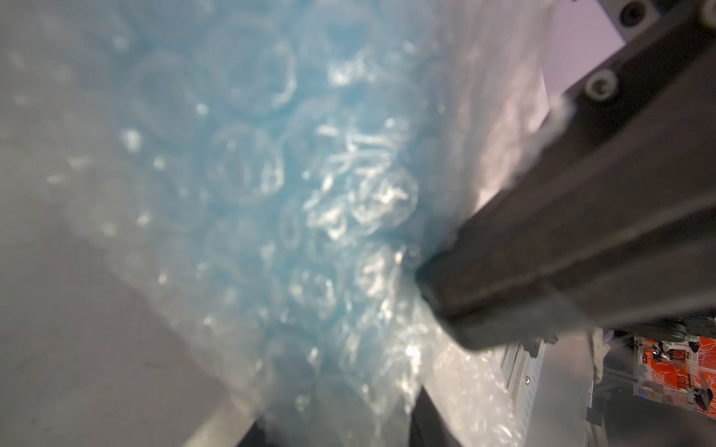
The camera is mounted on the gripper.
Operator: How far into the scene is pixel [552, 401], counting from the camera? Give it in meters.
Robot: 0.401 m
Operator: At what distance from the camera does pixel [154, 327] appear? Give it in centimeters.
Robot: 7.9 cm
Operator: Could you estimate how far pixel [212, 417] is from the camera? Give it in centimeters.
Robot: 9.0 cm
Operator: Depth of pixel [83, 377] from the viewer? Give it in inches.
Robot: 2.7 in
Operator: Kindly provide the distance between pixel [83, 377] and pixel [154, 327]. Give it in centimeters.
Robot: 1.8 cm
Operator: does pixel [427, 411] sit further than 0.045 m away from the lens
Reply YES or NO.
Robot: YES
